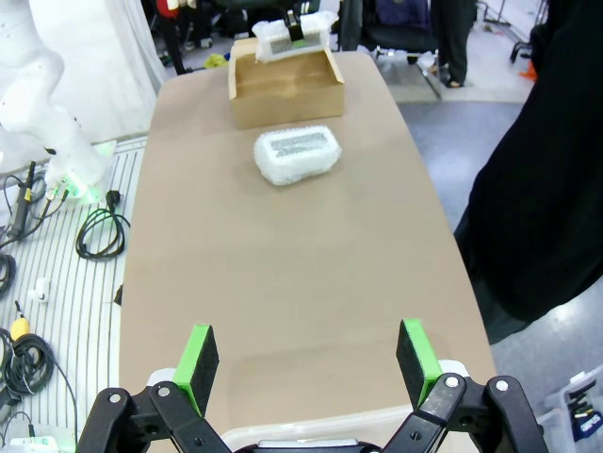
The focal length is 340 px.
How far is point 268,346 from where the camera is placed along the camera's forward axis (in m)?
0.496

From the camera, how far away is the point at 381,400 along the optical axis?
0.444 meters

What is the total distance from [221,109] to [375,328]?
604mm

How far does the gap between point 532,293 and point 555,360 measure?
1155 mm

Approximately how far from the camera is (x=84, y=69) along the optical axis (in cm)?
147.0

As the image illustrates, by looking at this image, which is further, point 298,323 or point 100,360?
point 100,360

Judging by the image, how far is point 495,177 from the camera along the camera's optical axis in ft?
1.974

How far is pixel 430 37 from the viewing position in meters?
1.861

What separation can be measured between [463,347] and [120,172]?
37.03 inches

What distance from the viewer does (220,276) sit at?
0.560m

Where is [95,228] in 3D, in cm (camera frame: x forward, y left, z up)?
(78.2, 53.3, 1.2)

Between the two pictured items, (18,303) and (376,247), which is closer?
(376,247)

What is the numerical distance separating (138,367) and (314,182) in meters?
0.456

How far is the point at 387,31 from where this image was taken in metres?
1.893

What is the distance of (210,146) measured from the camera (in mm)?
716

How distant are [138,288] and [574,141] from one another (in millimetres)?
752

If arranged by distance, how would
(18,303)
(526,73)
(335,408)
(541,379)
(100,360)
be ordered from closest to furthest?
(335,408)
(100,360)
(18,303)
(541,379)
(526,73)

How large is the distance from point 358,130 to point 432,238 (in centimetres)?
29.2

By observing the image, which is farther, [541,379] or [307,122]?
[541,379]

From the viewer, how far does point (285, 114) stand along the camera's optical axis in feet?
2.361

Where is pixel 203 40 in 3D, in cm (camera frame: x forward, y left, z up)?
(253.1, 83.2, 164.3)

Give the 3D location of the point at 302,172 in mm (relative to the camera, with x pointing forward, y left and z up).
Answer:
(620, -2, 111)

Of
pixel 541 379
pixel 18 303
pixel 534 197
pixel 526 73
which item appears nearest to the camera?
pixel 534 197
